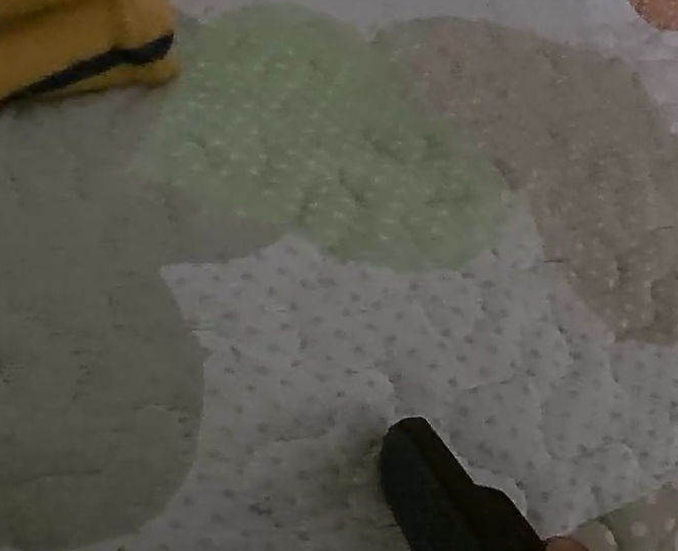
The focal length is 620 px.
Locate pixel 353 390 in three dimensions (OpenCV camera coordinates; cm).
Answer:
(0.3, 2.3, 12.2)

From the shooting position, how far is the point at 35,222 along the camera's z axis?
12.1 cm

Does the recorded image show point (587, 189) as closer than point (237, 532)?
No

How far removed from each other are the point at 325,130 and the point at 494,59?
0.073 meters

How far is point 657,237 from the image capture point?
0.164 m

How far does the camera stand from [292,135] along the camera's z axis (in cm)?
15.1

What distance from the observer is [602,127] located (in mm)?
184

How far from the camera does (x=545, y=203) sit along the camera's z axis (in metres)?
0.160

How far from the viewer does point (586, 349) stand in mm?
140

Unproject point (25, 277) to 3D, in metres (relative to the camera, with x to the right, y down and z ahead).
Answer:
(-0.064, 0.001, 0.115)

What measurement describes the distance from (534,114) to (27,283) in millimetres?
149

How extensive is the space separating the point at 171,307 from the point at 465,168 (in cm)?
8.5

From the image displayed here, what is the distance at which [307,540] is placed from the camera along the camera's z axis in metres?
0.107

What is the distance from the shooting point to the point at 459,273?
0.142m

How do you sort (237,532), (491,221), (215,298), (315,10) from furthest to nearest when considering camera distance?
(315,10) > (491,221) > (215,298) > (237,532)

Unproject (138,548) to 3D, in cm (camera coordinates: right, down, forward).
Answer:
(-3.3, 4.9, 9.8)

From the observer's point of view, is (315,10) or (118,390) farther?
(315,10)

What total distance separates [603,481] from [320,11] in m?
0.152

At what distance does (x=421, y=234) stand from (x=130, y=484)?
0.085 meters

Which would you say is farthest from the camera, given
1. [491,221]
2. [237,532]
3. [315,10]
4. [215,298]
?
[315,10]

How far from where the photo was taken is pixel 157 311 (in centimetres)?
11.9

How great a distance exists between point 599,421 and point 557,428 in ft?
0.041
